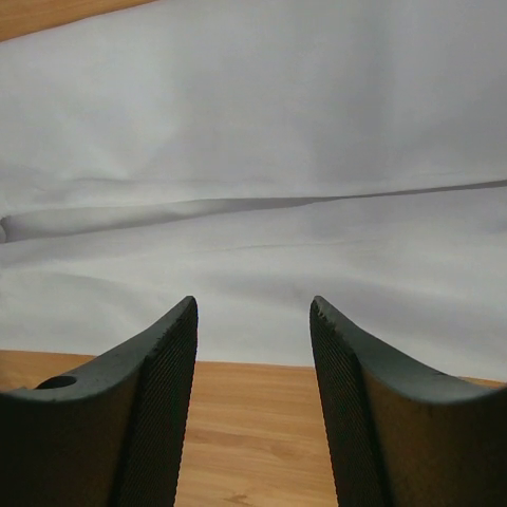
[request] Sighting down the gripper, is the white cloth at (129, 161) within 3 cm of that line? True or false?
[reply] False
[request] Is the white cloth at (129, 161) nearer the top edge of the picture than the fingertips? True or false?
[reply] True
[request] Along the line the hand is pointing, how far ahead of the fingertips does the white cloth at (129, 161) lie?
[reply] About 12.2 cm
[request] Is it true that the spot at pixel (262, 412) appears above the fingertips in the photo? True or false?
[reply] False
